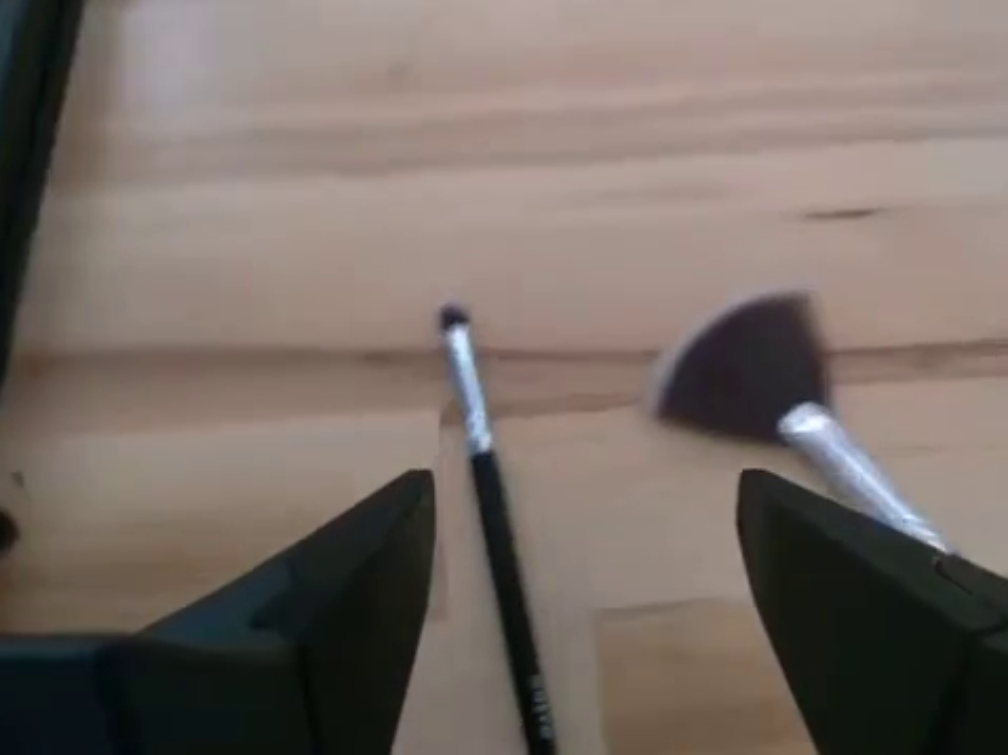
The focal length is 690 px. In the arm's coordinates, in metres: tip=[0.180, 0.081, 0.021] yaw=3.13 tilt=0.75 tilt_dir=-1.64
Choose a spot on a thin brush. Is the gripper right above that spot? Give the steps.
Thin brush: at (490, 526)
Where the gripper would land: (568, 543)
Gap right in the picture ~ -0.016 m
Gap up in the picture ~ 0.003 m
Picture right, in the arm's axes = (cos(yaw), sin(yaw)) = (cos(3.13), sin(3.13)) = (-1.000, 0.012)
Picture up, in the arm's axes = (-sin(yaw), cos(yaw)) = (-0.012, -1.000)
Move = gap right * picture right + gap up * picture up = -0.016 * (-1.000, 0.012) + 0.003 * (-0.012, -1.000) = (0.016, -0.003) m
New position = tip + move = (0.180, 0.081) + (0.016, -0.003) = (0.196, 0.078) m
Length of the move = sqrt(0.016**2 + (-0.003)**2) = 0.016 m
Lined up (within 0.02 m)? 0.016 < 0.02, so yes
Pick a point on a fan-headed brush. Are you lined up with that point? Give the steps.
Fan-headed brush: at (774, 401)
Where the gripper would land: (568, 543)
Gap right in the picture ~ 0.048 m
Gap up in the picture ~ 0.032 m
Picture right, in the arm's axes = (cos(yaw), sin(yaw)) = (cos(3.13), sin(3.13)) = (-1.000, 0.012)
Picture up, in the arm's axes = (-sin(yaw), cos(yaw)) = (-0.012, -1.000)
Move = gap right * picture right + gap up * picture up = 0.048 * (-1.000, 0.012) + 0.032 * (-0.012, -1.000) = (-0.048, -0.031) m
New position = tip + move = (0.180, 0.081) + (-0.048, -0.031) = (0.132, 0.050) m
Length of the move = sqrt((-0.048)**2 + (-0.031)**2) = 0.057 m
Lined up (within 0.02 m)? 0.057 >= 0.02, so no
